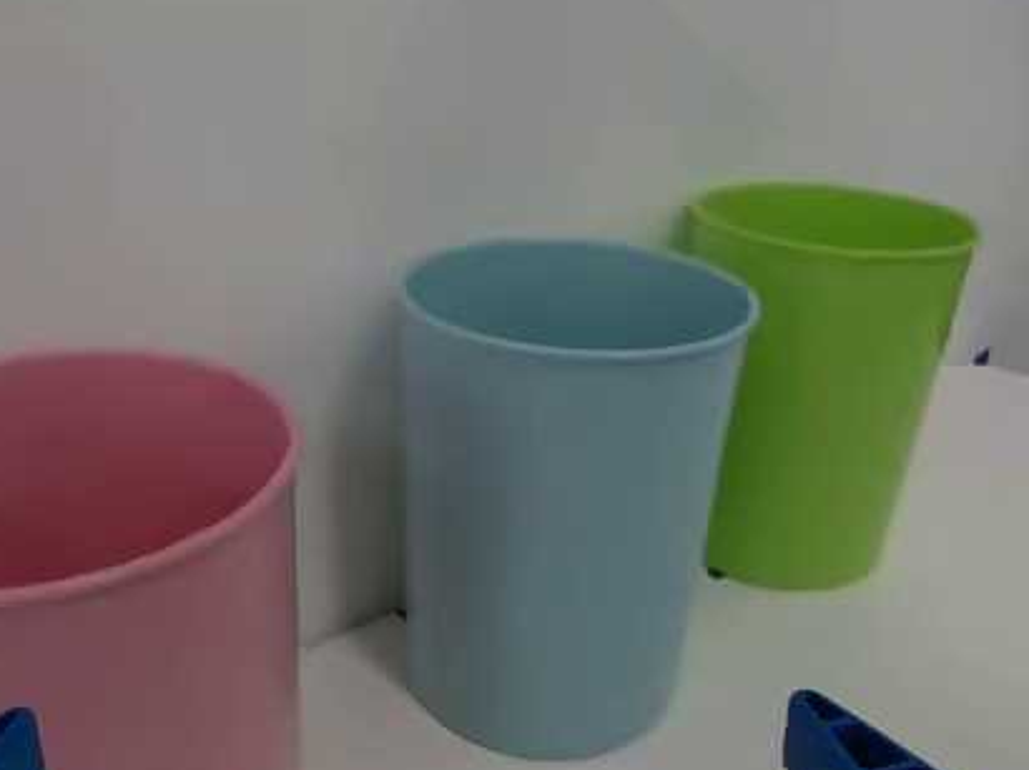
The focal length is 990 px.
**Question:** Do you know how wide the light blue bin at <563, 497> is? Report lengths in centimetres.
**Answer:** Just about 14.5 cm.

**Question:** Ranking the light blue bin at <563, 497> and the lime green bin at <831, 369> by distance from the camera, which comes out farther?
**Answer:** The lime green bin, by depth.

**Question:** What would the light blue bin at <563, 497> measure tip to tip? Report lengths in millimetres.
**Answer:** Estimated 267 mm.

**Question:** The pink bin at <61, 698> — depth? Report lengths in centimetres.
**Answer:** About 26.3 cm.

